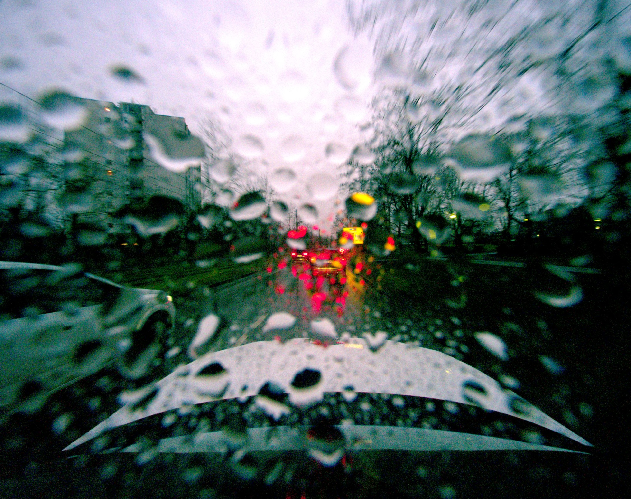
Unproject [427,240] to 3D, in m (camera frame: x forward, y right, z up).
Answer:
(41.01, 18.77, 1.32)

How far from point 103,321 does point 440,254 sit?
37.0m

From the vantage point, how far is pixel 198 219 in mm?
28032

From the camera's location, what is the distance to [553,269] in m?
11.1

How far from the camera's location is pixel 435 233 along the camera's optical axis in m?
48.7

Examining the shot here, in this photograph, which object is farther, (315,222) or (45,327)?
(315,222)

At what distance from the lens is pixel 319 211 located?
42.3 m

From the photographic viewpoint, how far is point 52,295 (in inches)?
90.0

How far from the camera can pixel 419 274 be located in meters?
11.3

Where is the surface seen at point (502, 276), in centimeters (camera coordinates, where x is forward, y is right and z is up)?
(972, 752, -115)

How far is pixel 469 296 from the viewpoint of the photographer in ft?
20.8

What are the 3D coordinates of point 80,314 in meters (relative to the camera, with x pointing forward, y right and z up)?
(2.50, -2.54, -0.69)

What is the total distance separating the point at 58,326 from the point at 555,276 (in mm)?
13344

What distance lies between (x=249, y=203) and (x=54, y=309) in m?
20.3

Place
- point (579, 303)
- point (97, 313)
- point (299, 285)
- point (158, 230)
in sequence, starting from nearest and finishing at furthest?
point (97, 313), point (579, 303), point (299, 285), point (158, 230)

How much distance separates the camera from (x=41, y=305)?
2.19 m

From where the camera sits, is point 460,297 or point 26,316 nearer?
point 26,316

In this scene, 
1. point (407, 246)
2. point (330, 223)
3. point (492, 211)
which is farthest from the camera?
point (407, 246)

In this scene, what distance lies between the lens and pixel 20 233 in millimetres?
21086

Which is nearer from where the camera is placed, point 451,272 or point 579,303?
point 579,303

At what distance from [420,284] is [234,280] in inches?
340

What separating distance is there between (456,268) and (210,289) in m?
12.6

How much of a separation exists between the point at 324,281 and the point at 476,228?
162 feet
